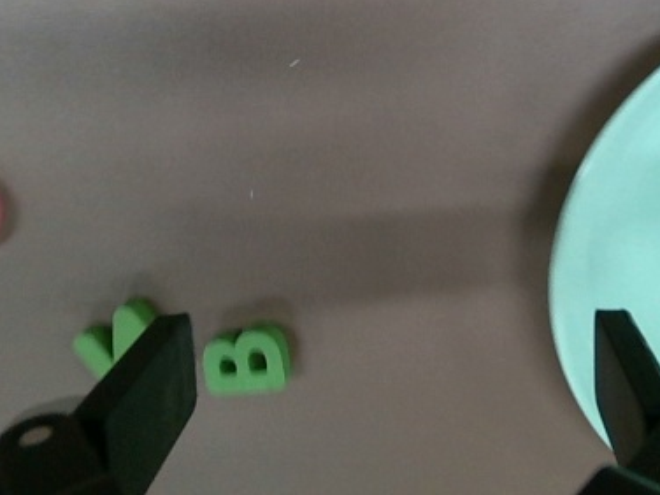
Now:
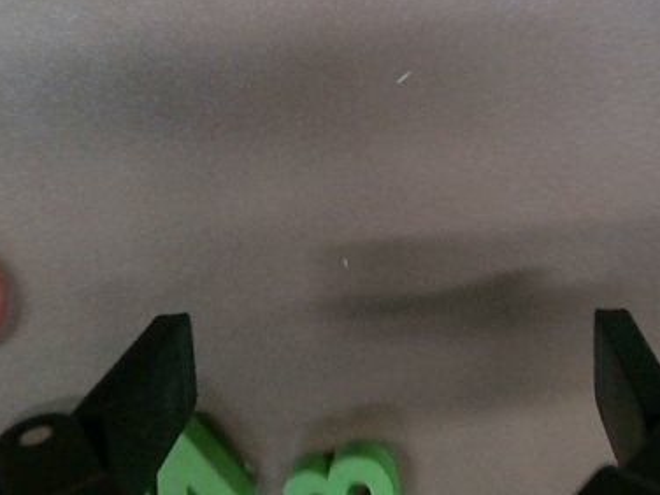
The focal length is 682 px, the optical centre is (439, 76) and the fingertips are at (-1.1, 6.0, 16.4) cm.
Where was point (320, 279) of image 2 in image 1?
[233, 205]
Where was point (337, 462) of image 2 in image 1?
[243, 335]
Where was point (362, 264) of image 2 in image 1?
[263, 195]
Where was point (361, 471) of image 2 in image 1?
[259, 342]
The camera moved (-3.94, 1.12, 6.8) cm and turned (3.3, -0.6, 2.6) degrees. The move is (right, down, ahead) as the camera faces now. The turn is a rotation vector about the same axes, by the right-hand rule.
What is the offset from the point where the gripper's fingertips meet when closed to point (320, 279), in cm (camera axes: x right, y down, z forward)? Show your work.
Same point in image 1: (233, 205)
Lens distortion: small
Without the rotation = (233, 205) rotated by (-3.3, 0.6, -2.6) degrees = (245, 255)
Parallax in x = 245 - 320 = -75 px
Pixels from centre = 245 - 439 = -194 px
Depth = (focal length * move right - pixels from centre * move ahead) / parallax = (682 * (-3.94) - (-194) * 6.8) / (-75) = (-2687.08 - (-1319.2)) / (-75) = -1367.88 / (-75) = 18.2 cm
Right of the camera = (x - centre x) * depth / focal length = (320 - 439) * 18.2 / 682 = -3.2 cm
Down from the camera = (y - centre y) * depth / focal length = (279 - 76) * 18.2 / 682 = 5.4 cm
From the fingertips = (right, down, depth) - fingertips = (-3.2, 5.4, 18.2) - (-1.1, 6.0, 16.4) = (-2.1, -0.6, 1.8) cm
If I closed now, would that point be between the fingertips? no
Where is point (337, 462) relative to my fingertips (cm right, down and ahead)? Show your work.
Same point in image 1: (243, 335)
Lens distortion: small
Without the rotation = (243, 335) rotated by (-3.3, 0.6, -2.6) degrees = (259, 389)
Parallax in x = 259 - 337 = -78 px
Pixels from centre = 259 - 439 = -180 px
Depth = (focal length * move right - pixels from centre * move ahead) / parallax = (682 * (-3.94) - (-180) * 6.8) / (-78) = (-2687.08 - (-1224)) / (-78) = -1463.08 / (-78) = 18.8 cm
Right of the camera: about -2.8 cm
Down from the camera: about 10.8 cm
From the fingertips = (right, down, depth) - fingertips = (-2.8, 10.8, 18.8) - (-1.1, 6.0, 16.4) = (-1.7, 4.8, 2.4) cm
If I closed now, would that point be between the fingertips? no
